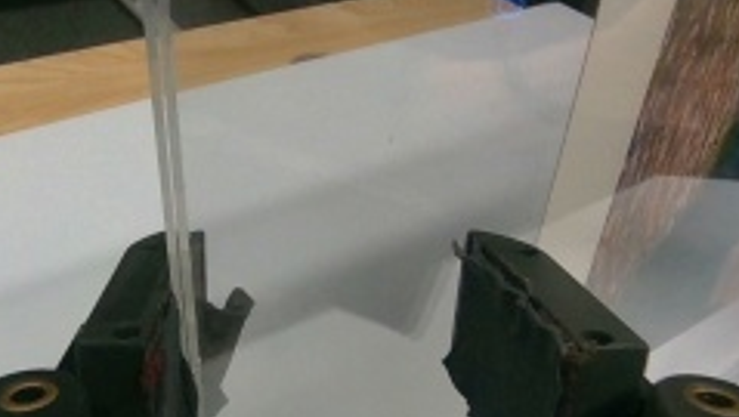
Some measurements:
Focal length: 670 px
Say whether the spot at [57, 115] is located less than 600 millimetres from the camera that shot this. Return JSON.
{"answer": true}
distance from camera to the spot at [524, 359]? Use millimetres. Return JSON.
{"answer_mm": 84}
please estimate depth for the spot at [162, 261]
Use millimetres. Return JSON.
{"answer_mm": 89}
